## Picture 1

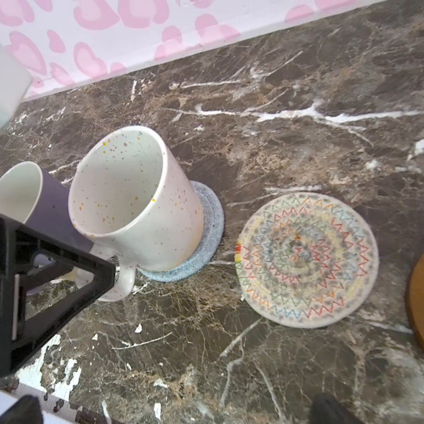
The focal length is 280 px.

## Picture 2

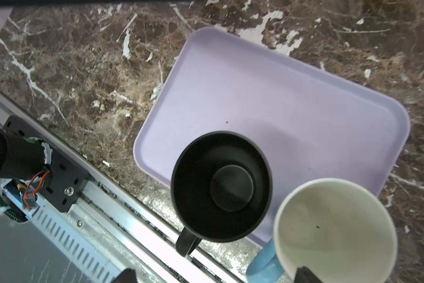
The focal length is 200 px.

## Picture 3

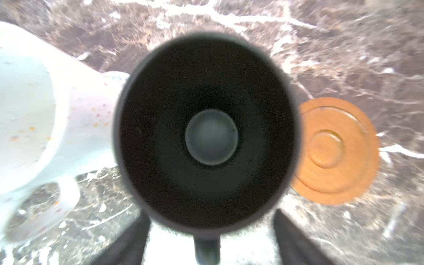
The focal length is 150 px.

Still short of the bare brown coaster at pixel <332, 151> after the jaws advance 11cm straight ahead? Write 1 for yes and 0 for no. 0
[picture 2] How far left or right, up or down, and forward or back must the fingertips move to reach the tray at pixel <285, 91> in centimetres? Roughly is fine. 10 to the right / 5 up / 22 forward
